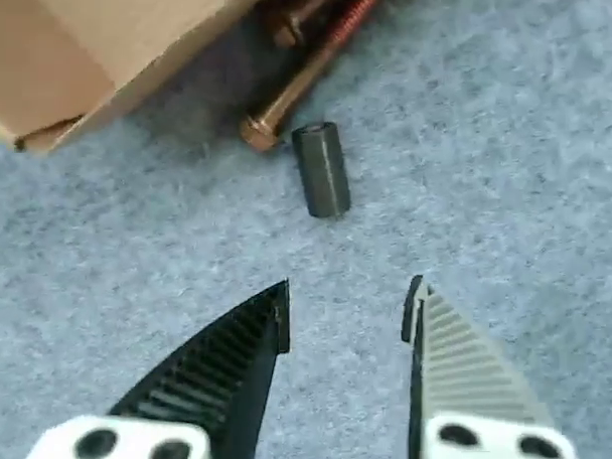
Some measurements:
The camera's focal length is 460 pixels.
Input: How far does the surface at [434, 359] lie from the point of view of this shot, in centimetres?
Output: I'd estimate 9.4 cm.
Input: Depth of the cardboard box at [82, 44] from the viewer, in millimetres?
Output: 157 mm or so.
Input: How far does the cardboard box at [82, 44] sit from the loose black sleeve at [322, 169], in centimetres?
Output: I get 9.4 cm.
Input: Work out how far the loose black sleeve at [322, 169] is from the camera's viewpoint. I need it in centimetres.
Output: About 16.4 cm.
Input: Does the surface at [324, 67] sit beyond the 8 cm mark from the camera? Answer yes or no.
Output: Yes.
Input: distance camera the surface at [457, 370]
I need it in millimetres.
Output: 91 mm or so.
